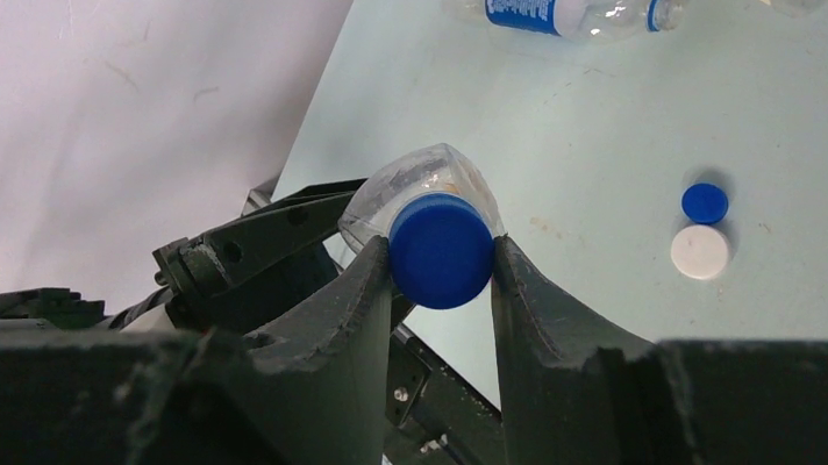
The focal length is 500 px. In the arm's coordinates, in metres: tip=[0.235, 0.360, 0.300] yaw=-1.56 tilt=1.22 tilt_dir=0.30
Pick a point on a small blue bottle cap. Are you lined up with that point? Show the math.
Small blue bottle cap: at (706, 200)
Going straight down, the gripper lands at: (442, 249)
Gap right in the picture ≈ 0.021 m
Gap up in the picture ≈ 0.057 m
Picture right, in the arm's axes = (cos(yaw), sin(yaw)) = (cos(-1.56), sin(-1.56)) = (0.011, -1.000)
Picture up, in the arm's axes = (-sin(yaw), cos(yaw)) = (1.000, 0.011)
Move = gap right · picture right + gap up · picture up = 0.021 · (0.011, -1.000) + 0.057 · (1.000, 0.011) = (0.057, -0.020) m
Goal = tip + move = (0.235, 0.360) + (0.057, -0.020) = (0.292, 0.340) m
Distance to move = √(0.057² + (-0.020)²) = 0.060 m
Lined up (within 0.02 m)? 0.060 ≥ 0.02, so no
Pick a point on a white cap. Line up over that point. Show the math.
White cap: at (699, 247)
Going straight down, the gripper lands at: (442, 249)
Gap right in the picture ≈ 0.012 m
Gap up in the picture ≈ 0.023 m
Picture right, in the arm's axes = (cos(yaw), sin(yaw)) = (cos(-1.56), sin(-1.56)) = (0.011, -1.000)
Picture up, in the arm's axes = (-sin(yaw), cos(yaw)) = (1.000, 0.011)
Move = gap right · picture right + gap up · picture up = 0.012 · (0.011, -1.000) + 0.023 · (1.000, 0.011) = (0.023, -0.012) m
Goal = tip + move = (0.235, 0.360) + (0.023, -0.012) = (0.258, 0.348) m
Distance to move = √(0.023² + (-0.012)²) = 0.026 m
Lined up before the move (within 0.02 m)? 0.026 ≥ 0.02, so no
